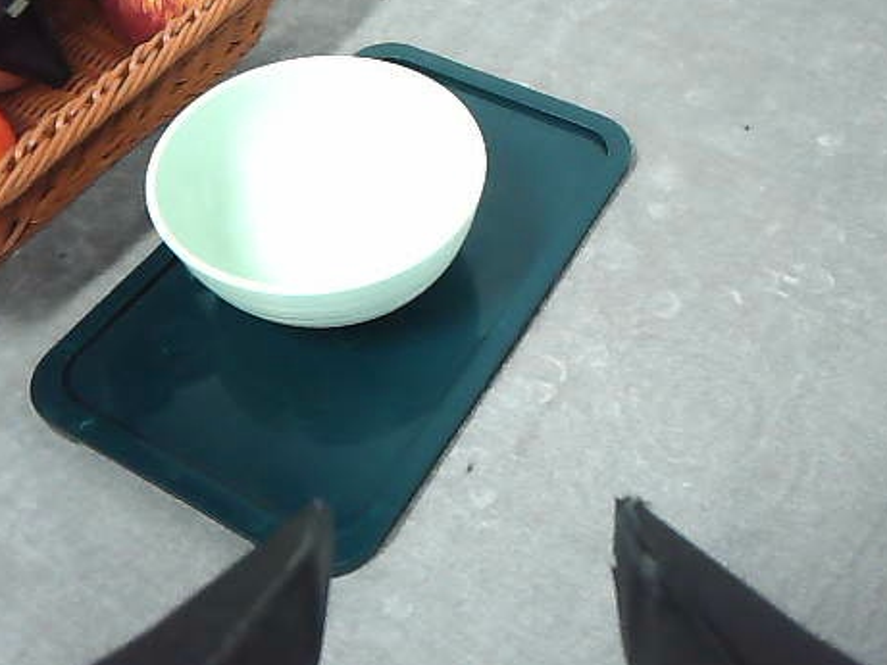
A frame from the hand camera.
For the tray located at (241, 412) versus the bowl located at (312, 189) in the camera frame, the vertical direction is down.
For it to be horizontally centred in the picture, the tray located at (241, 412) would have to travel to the right.
